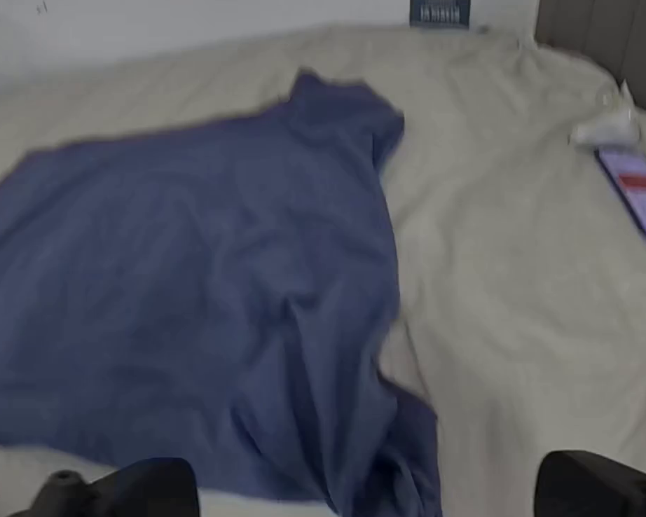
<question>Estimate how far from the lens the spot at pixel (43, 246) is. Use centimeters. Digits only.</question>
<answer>39.6</answer>
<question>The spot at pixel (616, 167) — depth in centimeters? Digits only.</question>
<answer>39.1</answer>
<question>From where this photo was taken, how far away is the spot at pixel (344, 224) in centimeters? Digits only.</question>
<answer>34.8</answer>
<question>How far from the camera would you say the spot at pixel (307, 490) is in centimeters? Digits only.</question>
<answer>19.8</answer>
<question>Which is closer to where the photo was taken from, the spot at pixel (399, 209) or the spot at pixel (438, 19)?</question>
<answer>spot at pixel (399, 209)</answer>
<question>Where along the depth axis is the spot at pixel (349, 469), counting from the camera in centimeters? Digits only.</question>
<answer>18.1</answer>
